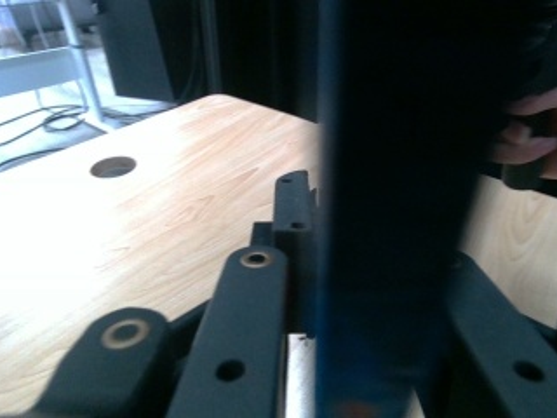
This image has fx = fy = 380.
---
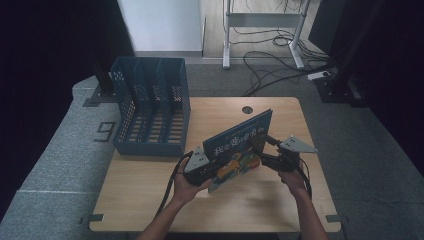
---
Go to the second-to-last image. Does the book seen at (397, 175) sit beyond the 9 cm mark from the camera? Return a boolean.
False
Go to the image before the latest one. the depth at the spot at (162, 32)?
The spot at (162, 32) sits about 162.1 cm away.
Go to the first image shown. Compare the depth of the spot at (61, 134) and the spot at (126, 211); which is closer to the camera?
The spot at (126, 211), I think.
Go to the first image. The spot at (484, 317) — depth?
I'd estimate 6.0 cm.
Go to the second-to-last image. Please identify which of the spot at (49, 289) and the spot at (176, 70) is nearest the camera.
The spot at (49, 289) is nearer.
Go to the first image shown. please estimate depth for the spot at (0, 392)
Roughly 23.4 cm.
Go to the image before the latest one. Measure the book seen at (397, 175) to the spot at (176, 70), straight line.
roughly 186.4 cm
